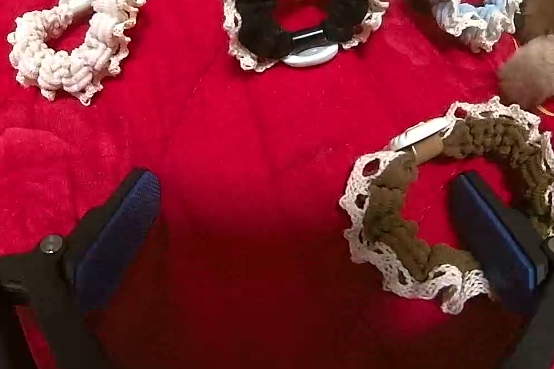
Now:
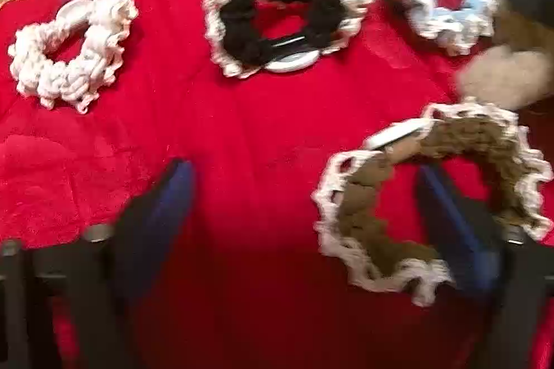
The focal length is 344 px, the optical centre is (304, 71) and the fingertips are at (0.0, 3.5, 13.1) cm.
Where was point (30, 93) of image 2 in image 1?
[30, 84]
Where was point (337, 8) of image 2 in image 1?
[359, 1]
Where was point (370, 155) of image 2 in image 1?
[395, 156]
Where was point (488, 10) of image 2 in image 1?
[509, 6]
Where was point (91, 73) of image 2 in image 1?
[95, 63]
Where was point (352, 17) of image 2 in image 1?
[374, 10]
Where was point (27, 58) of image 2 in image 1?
[27, 46]
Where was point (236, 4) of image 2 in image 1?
out of view
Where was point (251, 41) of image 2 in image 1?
[268, 33]
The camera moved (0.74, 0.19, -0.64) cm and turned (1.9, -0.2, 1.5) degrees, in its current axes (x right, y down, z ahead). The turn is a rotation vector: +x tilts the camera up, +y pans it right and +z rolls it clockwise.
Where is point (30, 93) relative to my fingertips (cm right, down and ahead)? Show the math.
Match in image 1: (30, 84)
Lens distortion: too large to triangulate
Depth by eye ~ 11.3 cm
Right of the camera ~ -11.8 cm
Down from the camera ~ 1.0 cm
Offset = (right, down, depth) - fingertips = (-11.8, 1.0, 11.3) - (0.0, 3.5, 13.1) = (-11.8, -2.5, -1.8) cm
Between the fingers? no
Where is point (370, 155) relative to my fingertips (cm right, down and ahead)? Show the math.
Match in image 1: (395, 156)
Lens distortion: too large to triangulate
Depth by eye ~ 10.1 cm
Right of the camera = (x - centre x) * depth / focal length = (370 - 304) * 10.1 / 344 = 1.9 cm
Down from the camera = (y - centre y) * depth / focal length = (155 - 71) * 10.1 / 344 = 2.5 cm
Offset = (right, down, depth) - fingertips = (1.9, 2.5, 10.1) - (0.0, 3.5, 13.1) = (1.9, -1.0, -3.0) cm
Between the fingers? maybe
